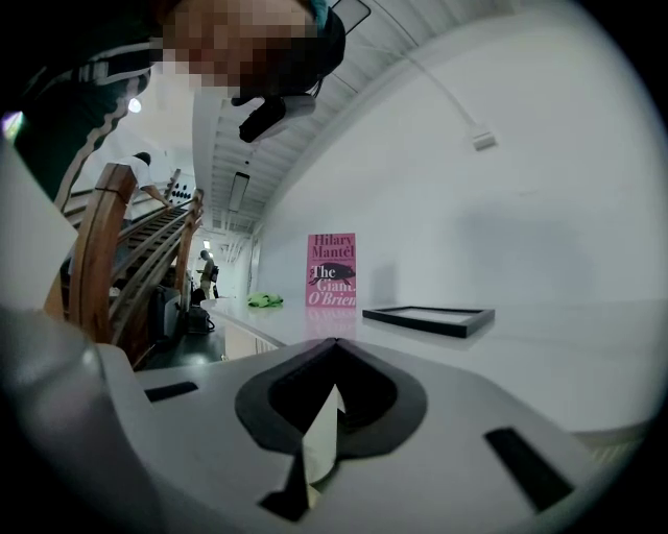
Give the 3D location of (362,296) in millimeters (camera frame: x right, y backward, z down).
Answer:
(126, -739, 157)

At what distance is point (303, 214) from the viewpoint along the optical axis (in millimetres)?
1403

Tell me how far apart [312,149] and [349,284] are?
172.0 centimetres

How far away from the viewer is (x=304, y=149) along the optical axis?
5.691 feet

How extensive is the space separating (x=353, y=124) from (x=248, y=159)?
1.603 metres

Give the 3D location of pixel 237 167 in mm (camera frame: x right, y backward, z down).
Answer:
(-1467, -1896, -1437)

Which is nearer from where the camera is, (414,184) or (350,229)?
(414,184)

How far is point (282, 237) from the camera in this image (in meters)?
1.762

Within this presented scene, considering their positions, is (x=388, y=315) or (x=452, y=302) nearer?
(x=388, y=315)

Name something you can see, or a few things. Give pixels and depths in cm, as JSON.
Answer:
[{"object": "pink book", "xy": [331, 269], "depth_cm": 47.8}]

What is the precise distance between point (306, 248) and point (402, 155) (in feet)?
3.022

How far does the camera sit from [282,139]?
154.6 centimetres

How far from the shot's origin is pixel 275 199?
7.830ft

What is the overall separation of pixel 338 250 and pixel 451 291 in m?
0.394

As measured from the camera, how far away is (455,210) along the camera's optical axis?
45.8cm

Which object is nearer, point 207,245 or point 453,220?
point 453,220

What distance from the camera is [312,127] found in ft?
4.692

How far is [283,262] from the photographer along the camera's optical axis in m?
1.624
